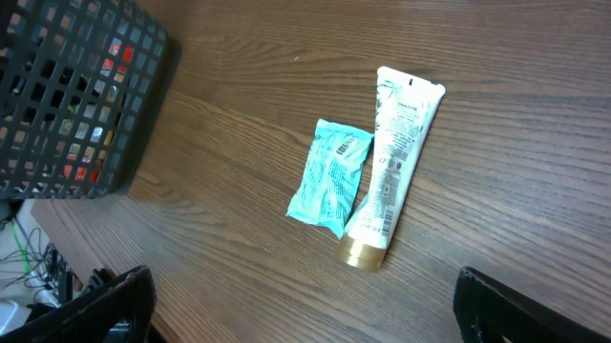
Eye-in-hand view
Prompt: Tell me the sideways offset of the teal packet relative to the end effector. (Unit: mm) Use signs: + is right.
Response: 22

Prompt: Find the depth of the gold cap. (Unit: mm)
Response: 303

Prompt: what's the side-to-side gap from the fingers to the gold cap
(Unit: mm) Count right as positive.
Response: 59

Prompt: Across and up/down, how far is the white tube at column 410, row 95 from where the TCP is pointing, in mm? Use signs: + is right and down.
Response: [109, -10]

